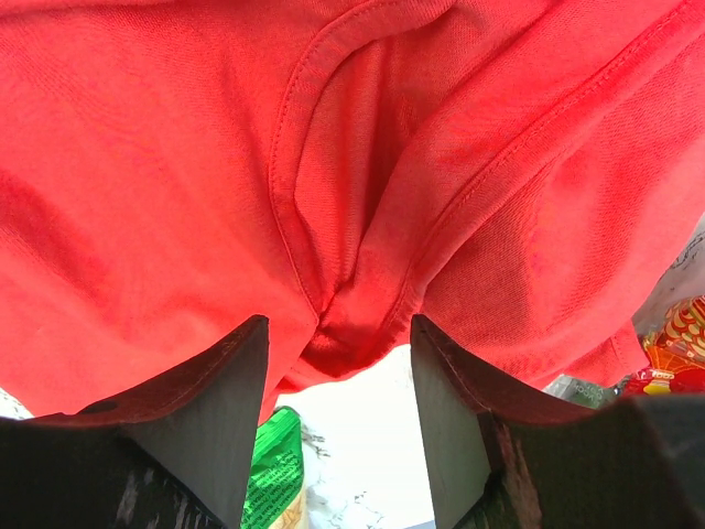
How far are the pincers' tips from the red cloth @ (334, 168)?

5.2 centimetres

